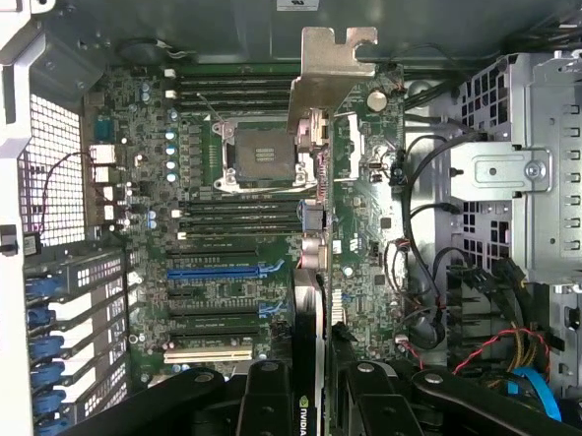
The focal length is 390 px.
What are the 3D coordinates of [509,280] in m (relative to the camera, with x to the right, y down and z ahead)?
(0.180, 0.052, 0.316)

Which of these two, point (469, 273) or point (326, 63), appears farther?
point (469, 273)

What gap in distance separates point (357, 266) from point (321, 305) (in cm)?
26.6

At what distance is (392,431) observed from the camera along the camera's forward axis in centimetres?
7.4

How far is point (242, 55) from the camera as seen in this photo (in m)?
0.372

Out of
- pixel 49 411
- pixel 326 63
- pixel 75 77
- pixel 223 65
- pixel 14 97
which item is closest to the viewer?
pixel 326 63

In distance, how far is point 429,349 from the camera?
392 millimetres

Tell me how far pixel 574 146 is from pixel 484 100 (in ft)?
0.279

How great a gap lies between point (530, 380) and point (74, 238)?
1.204ft

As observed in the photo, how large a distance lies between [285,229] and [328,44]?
0.280m

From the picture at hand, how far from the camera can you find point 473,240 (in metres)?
0.386

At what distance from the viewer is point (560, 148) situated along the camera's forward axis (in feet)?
1.047

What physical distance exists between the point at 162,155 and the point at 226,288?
0.147 m

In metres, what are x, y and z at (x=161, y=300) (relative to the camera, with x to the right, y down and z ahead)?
(-0.130, 0.083, 0.389)

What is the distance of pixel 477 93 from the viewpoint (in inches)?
14.62

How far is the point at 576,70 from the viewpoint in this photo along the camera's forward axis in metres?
0.286

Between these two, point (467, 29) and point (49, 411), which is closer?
point (49, 411)

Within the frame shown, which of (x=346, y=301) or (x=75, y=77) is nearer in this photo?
(x=75, y=77)

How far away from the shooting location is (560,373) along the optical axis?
1.064ft

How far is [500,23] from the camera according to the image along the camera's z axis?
30.3cm

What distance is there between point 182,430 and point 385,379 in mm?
51

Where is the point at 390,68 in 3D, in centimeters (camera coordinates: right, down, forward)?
(10.0, -15.1, 38.9)

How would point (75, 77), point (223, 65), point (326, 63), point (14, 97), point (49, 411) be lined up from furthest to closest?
point (223, 65) → point (75, 77) → point (49, 411) → point (14, 97) → point (326, 63)
